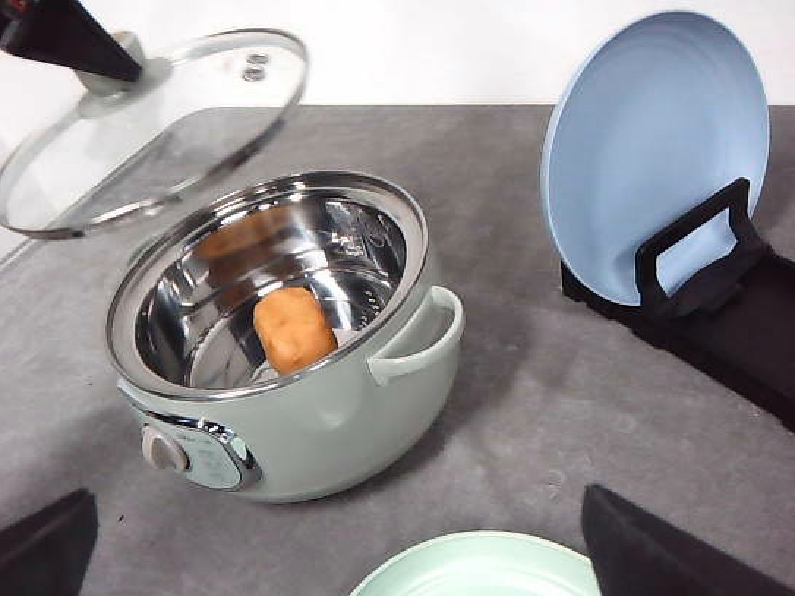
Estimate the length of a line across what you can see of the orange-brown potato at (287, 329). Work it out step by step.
Actual size ≈ 4.9 cm
Endpoints: (262, 342), (323, 312)
Size in pixels = √((323 - 262)² + (342 - 312)²) = 68 px
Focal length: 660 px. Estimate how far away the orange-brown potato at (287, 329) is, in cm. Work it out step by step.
Distance from the camera = focal length · actual size / size in pixels = 660 · 4.9 / 68 = 47.6 cm
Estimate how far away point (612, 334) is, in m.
0.511
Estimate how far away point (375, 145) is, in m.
0.824
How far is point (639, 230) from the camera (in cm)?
50.0
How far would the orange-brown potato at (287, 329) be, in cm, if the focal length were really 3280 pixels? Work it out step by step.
Distance from the camera = focal length · actual size / size in pixels = 3280 · 4.9 / 68 = 236.4 cm
